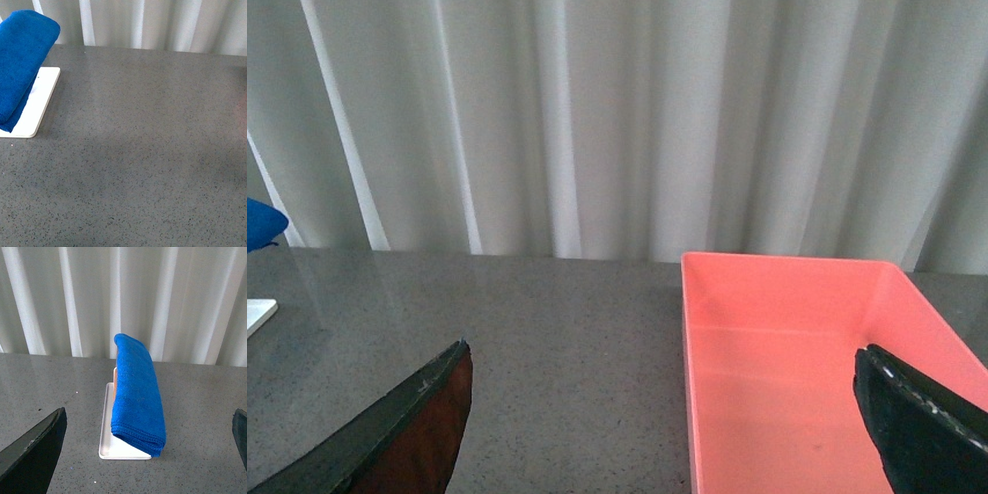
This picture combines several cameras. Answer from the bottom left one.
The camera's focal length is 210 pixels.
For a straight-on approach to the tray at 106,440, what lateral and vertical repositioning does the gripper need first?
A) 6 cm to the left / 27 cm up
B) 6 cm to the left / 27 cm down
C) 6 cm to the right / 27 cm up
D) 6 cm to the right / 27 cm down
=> B
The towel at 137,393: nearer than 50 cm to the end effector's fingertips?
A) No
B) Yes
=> B
